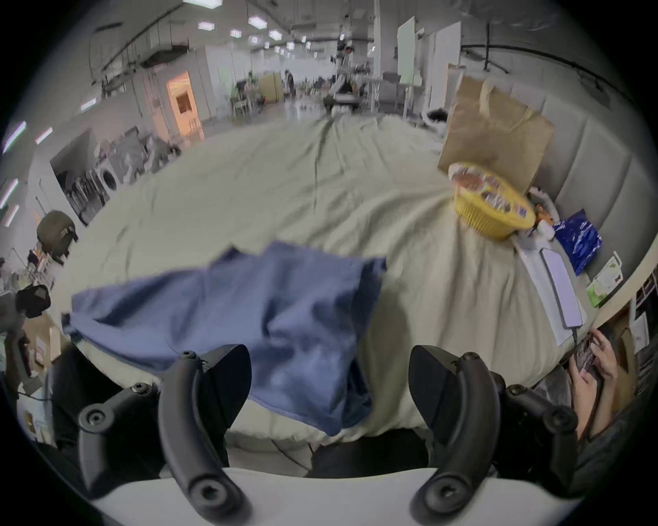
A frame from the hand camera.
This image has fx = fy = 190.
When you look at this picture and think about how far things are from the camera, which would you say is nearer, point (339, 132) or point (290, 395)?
point (290, 395)

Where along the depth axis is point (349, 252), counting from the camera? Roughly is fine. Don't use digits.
two hundred forty-nine millimetres

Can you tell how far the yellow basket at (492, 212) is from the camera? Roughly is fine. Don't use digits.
two hundred sixteen millimetres

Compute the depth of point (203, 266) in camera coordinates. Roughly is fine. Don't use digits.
two hundred forty-six millimetres

